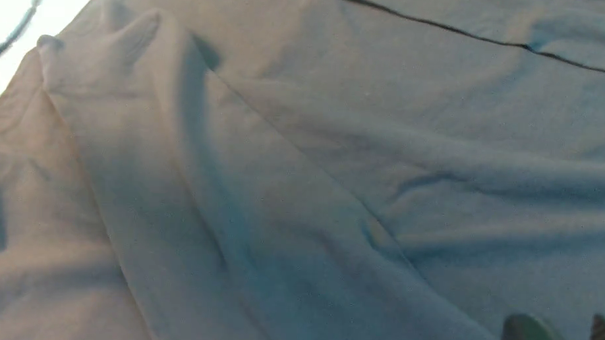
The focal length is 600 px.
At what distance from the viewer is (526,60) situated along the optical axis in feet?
1.374

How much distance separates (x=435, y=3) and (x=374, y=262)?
22.3 centimetres

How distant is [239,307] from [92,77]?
0.248 metres

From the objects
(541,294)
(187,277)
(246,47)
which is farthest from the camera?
(246,47)

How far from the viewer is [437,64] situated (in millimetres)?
436

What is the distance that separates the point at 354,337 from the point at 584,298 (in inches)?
5.18

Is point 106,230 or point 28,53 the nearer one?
point 106,230

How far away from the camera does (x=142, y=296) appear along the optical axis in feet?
1.255

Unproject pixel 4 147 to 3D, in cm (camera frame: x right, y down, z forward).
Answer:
(-22.7, -1.6, 48.3)

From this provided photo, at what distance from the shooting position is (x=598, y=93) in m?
0.393

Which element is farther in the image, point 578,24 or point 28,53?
point 28,53

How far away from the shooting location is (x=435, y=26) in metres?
0.455

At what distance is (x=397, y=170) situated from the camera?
391mm

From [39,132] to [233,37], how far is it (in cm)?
16.7

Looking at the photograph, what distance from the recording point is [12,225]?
0.438 meters

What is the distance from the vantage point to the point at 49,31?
1.822 ft

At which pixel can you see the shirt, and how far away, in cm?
[379,184], 38.9 cm

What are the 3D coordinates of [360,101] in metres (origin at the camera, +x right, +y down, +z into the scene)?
(0.041, -0.049, 0.430)
